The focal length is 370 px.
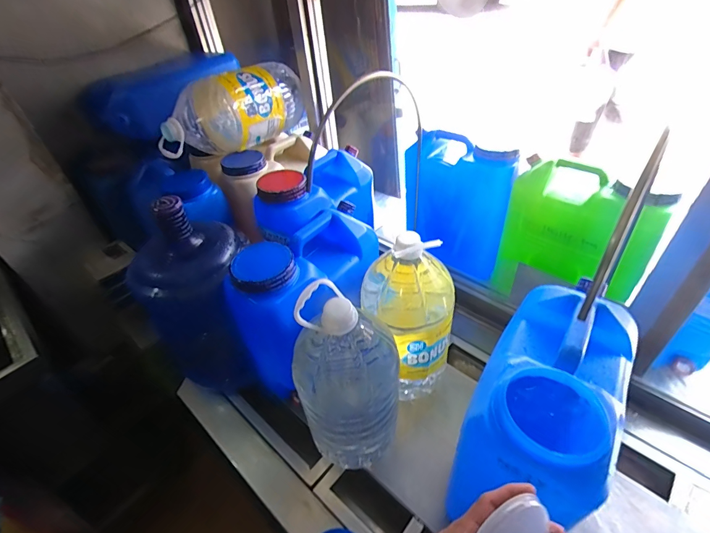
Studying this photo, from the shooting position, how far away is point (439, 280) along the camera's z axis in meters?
0.77

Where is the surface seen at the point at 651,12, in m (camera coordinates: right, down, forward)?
(1.613, -1.383, 1.995)

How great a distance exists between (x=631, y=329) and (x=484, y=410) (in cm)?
29.8

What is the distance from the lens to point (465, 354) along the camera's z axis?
1046 mm

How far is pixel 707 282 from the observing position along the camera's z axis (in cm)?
65.6

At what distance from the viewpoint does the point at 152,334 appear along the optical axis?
4.224ft

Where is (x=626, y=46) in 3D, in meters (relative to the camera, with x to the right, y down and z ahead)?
(1.567, -1.269, 2.114)

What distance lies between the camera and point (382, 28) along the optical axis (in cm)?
133.3

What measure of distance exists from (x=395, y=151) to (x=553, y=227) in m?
0.88

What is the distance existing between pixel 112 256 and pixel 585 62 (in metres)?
2.70

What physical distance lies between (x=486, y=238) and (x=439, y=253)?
15.8cm

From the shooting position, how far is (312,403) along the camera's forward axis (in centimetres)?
67.3

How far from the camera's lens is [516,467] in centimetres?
43.6

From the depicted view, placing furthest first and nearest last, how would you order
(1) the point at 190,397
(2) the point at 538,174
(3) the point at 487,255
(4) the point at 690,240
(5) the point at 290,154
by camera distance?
1. (5) the point at 290,154
2. (3) the point at 487,255
3. (1) the point at 190,397
4. (2) the point at 538,174
5. (4) the point at 690,240

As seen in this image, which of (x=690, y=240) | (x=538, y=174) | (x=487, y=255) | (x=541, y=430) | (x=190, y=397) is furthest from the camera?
(x=487, y=255)

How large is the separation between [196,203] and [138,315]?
25.58 inches

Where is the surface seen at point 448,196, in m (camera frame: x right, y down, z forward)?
(0.285, -0.211, 1.113)

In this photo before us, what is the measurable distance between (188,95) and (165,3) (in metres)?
0.57

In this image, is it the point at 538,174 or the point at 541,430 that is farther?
the point at 538,174

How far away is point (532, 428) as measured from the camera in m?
0.43

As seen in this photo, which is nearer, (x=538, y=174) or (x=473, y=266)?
(x=538, y=174)

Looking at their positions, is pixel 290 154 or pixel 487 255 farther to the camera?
pixel 290 154

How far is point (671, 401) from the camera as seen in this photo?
857 millimetres
